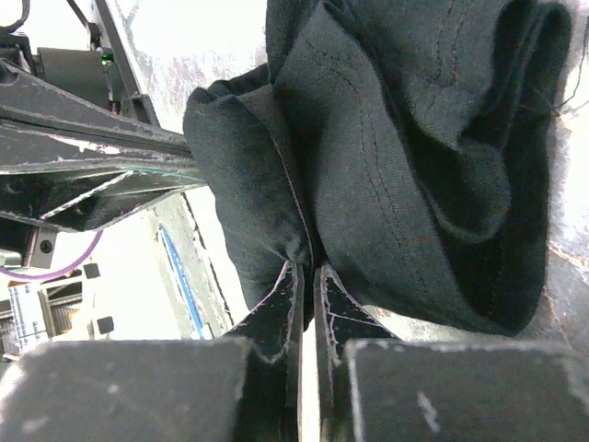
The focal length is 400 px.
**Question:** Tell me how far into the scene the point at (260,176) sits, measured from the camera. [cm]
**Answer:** 12.9 cm.

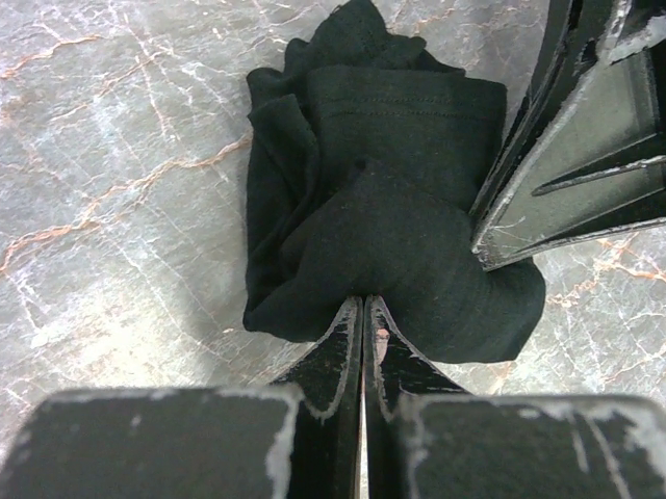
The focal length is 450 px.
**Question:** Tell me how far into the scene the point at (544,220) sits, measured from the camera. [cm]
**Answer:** 15.6 cm.

